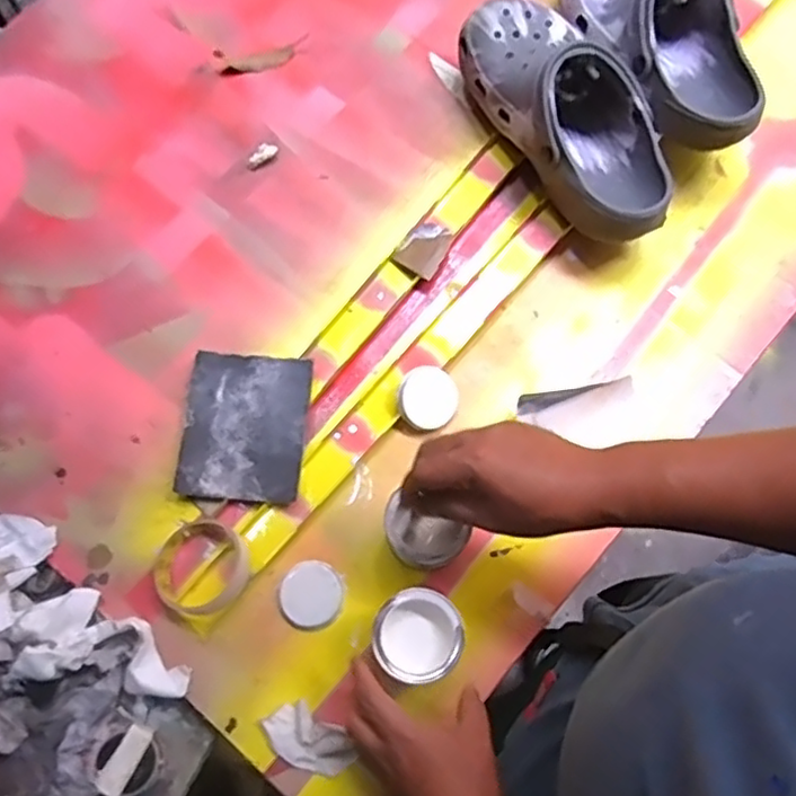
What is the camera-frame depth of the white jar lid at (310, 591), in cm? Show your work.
Edges: (310, 560), (310, 631)
Real size across the view ≈ 6.4 cm
Size in pixels = 631 - 560 = 71 px
Focal length ≈ 710 px
Depth = focal length * real size / size in pixels = 710 * 6.4 / 71 = 64.0 cm
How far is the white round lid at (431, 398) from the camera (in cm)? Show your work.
Edges: (428, 365), (428, 432)
Real size across the view ≈ 6.3 cm
Size in pixels = 432 - 365 = 67 px
Depth = focal length * real size / size in pixels = 710 * 6.3 / 67 = 66.8 cm
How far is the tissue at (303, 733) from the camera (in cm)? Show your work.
Edges: (270, 715), (348, 766)
Real size across the view ≈ 8.1 cm
Size in pixels = sqrt((348 - 270)^2 + (766 - 715)^2) = 93 px
Depth = focal length * real size / size in pixels = 710 * 8.1 / 93 = 61.8 cm
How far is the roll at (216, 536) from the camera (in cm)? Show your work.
Edges: (203, 518), (203, 616)
Real size across the view ≈ 8.7 cm
Size in pixels = 616 - 518 = 98 px
Depth = focal length * real size / size in pixels = 710 * 8.7 / 98 = 63.0 cm
